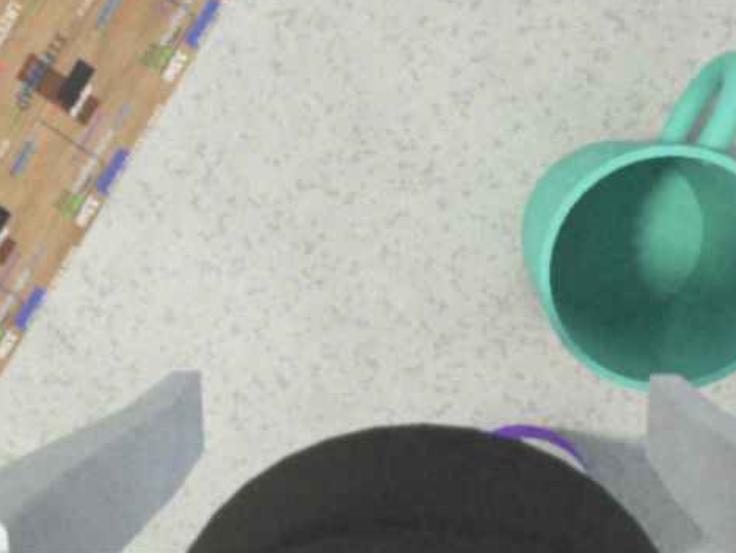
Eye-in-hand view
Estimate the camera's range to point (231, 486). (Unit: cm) I'd say 36.0cm.
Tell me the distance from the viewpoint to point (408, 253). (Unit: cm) Looks like 32.7cm.
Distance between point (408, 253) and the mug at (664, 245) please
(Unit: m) About 0.108m, straight-line.
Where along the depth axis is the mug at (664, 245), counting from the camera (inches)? The depth is 12.1in.
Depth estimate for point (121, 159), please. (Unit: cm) About 103.2cm from the camera.
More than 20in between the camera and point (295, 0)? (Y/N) N
